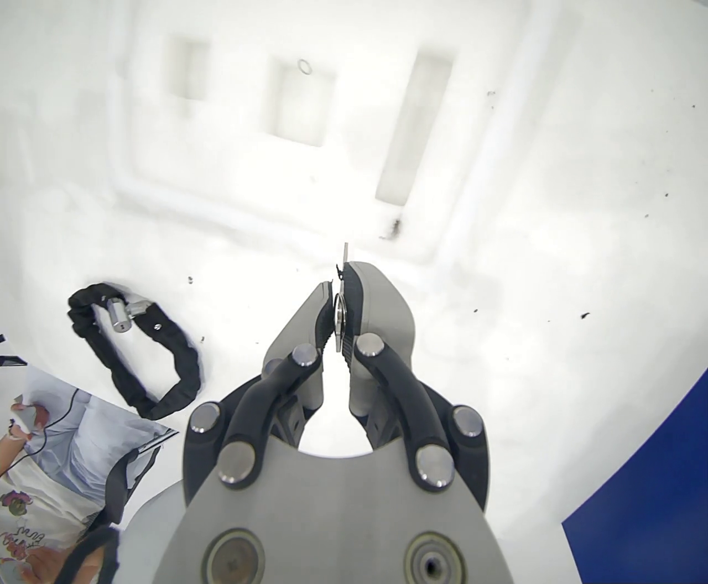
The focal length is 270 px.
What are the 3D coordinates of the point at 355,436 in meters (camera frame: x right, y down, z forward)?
(0.014, 0.208, 0.344)

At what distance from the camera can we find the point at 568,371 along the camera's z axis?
24.9 centimetres

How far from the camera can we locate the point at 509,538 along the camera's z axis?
357 mm

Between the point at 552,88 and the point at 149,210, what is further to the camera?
the point at 149,210

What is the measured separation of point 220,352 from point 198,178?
0.214 m

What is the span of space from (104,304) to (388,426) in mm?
404

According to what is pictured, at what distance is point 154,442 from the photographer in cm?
69.8

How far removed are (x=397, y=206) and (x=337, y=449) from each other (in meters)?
0.337

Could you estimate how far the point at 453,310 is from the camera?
255 millimetres

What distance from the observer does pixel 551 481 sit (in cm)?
30.2

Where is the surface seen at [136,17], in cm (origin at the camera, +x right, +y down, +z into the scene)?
(-17.9, -22.6, 20.1)

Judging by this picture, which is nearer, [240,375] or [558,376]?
[558,376]

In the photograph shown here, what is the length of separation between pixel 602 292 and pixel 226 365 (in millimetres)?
418

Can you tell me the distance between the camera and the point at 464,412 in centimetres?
7.2

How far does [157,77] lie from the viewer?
21.4 cm

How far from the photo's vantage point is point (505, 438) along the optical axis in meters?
0.294

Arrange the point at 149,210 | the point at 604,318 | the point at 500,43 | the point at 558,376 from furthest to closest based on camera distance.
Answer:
the point at 149,210
the point at 558,376
the point at 604,318
the point at 500,43

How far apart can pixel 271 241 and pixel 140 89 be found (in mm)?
174

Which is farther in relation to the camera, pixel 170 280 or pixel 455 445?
pixel 170 280

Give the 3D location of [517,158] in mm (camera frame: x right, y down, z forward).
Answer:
(132, -93, 195)

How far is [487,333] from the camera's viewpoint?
0.836ft

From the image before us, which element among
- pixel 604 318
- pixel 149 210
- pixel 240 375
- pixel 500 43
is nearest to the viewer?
pixel 500 43

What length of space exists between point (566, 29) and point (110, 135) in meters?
0.413
